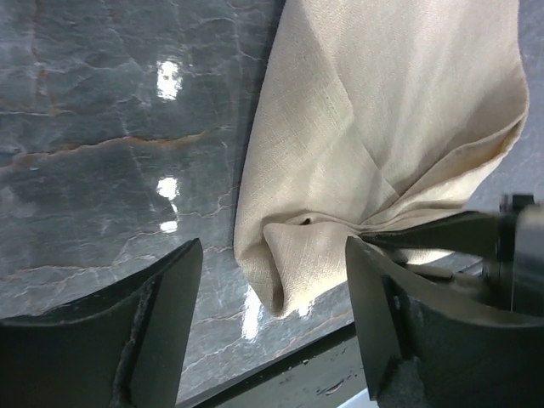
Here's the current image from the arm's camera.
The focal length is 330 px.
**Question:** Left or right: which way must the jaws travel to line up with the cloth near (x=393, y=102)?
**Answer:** right

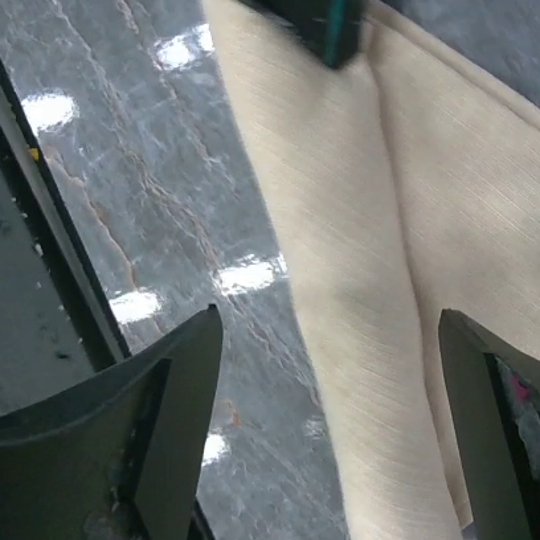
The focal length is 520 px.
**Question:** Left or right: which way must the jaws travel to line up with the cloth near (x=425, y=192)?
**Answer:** right

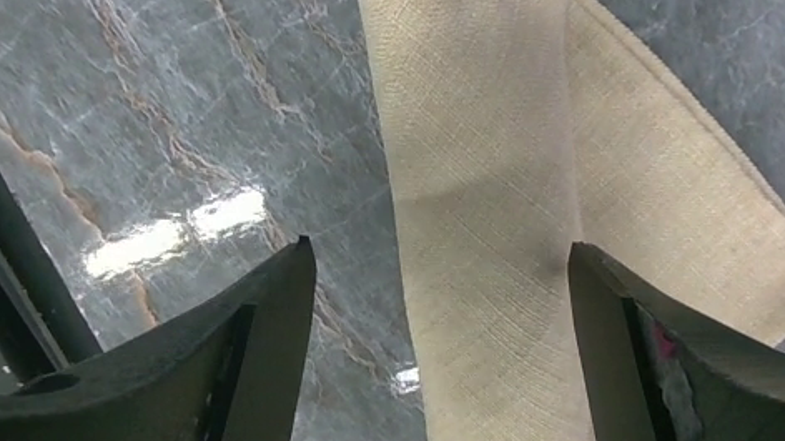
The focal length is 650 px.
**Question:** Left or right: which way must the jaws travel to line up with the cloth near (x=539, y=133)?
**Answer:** right

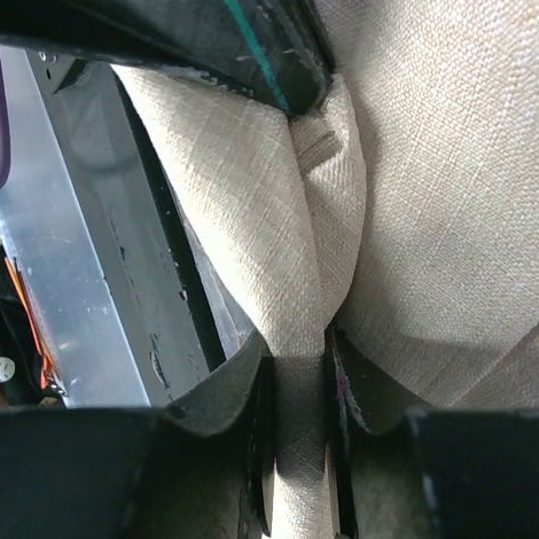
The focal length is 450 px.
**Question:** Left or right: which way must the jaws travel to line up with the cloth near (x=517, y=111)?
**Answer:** right

